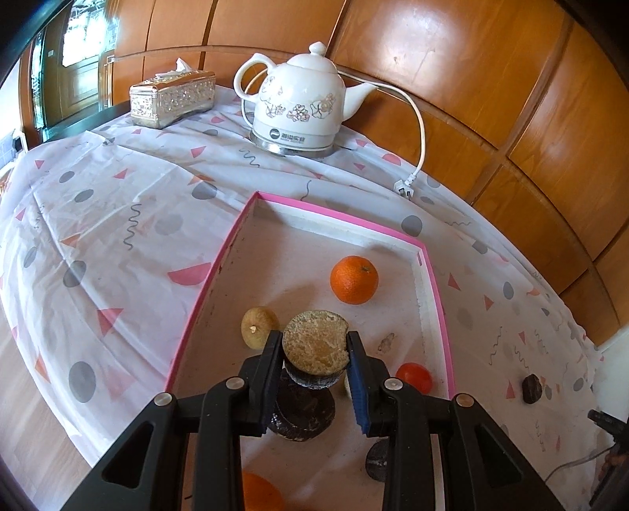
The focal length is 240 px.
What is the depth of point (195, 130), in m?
0.349
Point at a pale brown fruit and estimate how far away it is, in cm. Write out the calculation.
Position in the image: (258, 322)
Edges: (244, 342), (271, 310)
Apparent size = √((271 − 244)² + (342 − 310)²) = 42 px
True size ≈ 2.8 cm
Distance from the camera = focal length × true size ÷ apparent size = 240 × 2.8 ÷ 42 = 16.0 cm
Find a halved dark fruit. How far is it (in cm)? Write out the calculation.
Position in the image: (315, 348)
Edges: (284, 349), (346, 349)
Apparent size = 346 − 284 = 62 px
True size ≈ 2.7 cm
Distance from the camera = focal length × true size ÷ apparent size = 240 × 2.7 ÷ 62 = 10.5 cm
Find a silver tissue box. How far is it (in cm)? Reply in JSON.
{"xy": [173, 98], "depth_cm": 32.0}
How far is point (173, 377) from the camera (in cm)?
11.0
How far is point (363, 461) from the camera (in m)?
0.127
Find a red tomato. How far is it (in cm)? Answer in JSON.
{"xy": [415, 377], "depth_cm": 15.3}
